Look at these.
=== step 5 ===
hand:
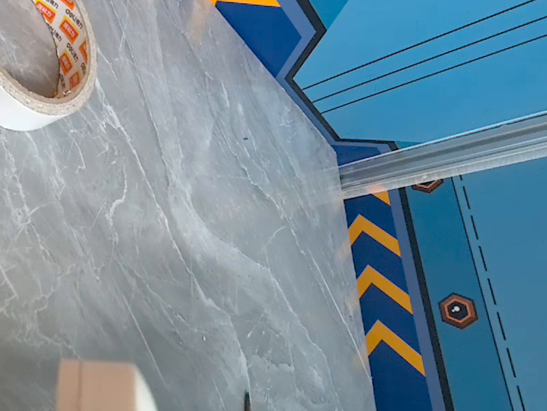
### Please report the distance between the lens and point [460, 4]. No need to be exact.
Roughly 58 centimeters

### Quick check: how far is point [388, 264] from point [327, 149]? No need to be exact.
Roughly 21 centimeters

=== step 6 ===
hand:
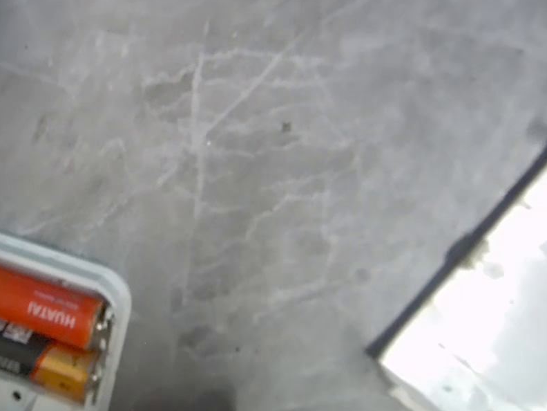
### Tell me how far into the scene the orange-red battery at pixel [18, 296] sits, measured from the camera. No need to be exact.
Roughly 9 centimeters

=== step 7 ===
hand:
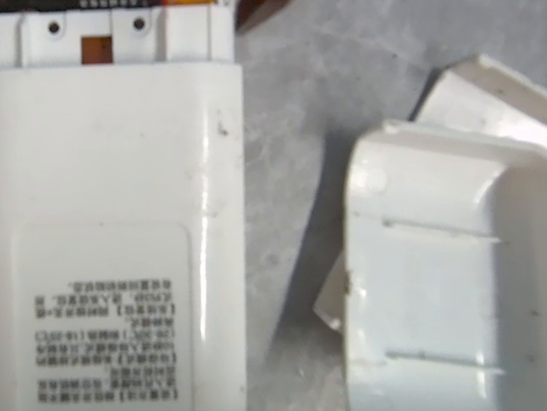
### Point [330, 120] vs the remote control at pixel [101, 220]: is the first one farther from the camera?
Yes

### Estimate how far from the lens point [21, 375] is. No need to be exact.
Roughly 7 centimeters

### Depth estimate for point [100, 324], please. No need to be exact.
Roughly 8 centimeters

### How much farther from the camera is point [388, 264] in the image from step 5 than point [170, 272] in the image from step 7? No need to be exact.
78 centimeters

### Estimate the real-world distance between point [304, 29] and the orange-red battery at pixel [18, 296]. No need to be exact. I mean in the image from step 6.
Roughly 8 centimeters

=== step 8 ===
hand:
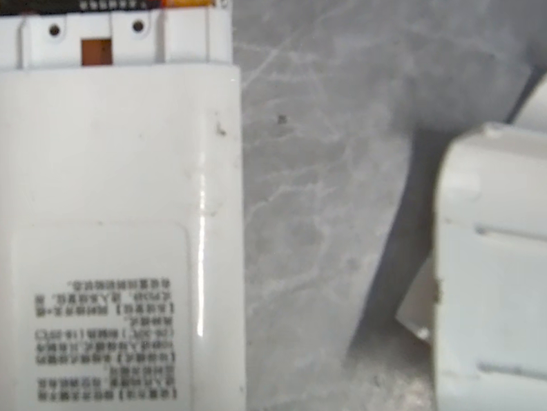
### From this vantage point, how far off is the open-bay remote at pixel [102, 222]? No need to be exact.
Roughly 8 centimeters

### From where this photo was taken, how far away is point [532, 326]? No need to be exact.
Roughly 11 centimeters

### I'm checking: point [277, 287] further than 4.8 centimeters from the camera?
Yes

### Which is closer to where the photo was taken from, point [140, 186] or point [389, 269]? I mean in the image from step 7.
Point [140, 186]

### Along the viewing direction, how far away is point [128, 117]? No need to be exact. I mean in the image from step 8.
Roughly 8 centimeters

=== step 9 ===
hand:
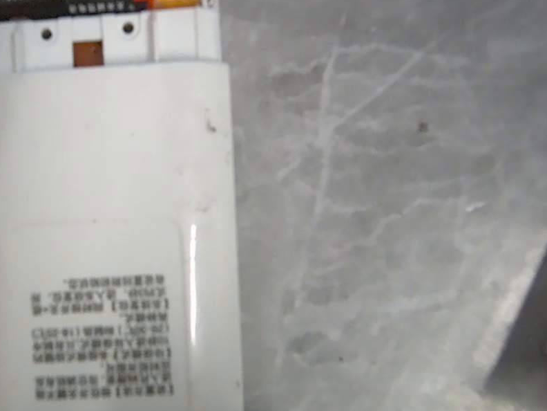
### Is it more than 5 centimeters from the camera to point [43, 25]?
Yes

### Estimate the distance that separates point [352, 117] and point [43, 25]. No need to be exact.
Roughly 6 centimeters

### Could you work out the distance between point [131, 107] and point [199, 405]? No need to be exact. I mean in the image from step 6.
Roughly 6 centimeters

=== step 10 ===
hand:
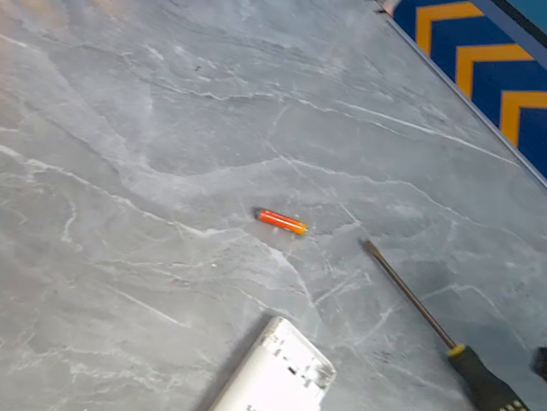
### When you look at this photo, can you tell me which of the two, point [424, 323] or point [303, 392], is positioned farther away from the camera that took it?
Point [424, 323]

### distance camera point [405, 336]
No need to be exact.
Roughly 44 centimeters

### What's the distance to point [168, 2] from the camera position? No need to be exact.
Roughly 53 centimeters

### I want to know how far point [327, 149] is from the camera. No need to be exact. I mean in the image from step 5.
Roughly 78 centimeters

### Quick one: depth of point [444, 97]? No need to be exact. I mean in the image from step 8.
Roughly 11 centimeters

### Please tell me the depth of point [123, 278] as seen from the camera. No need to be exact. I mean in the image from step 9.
Roughly 8 centimeters

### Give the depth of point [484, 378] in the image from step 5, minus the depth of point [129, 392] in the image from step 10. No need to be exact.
49 centimeters

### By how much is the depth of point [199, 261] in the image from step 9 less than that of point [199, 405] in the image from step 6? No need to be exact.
2 centimeters

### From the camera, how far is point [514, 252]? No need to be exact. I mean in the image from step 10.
Roughly 57 centimeters

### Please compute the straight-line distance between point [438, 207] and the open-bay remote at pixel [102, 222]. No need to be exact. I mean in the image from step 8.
Roughly 7 centimeters

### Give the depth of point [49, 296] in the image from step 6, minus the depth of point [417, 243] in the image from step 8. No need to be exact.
-2 centimeters

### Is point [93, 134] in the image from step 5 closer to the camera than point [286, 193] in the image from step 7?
No

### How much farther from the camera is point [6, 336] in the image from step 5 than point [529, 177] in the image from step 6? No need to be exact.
8 centimeters

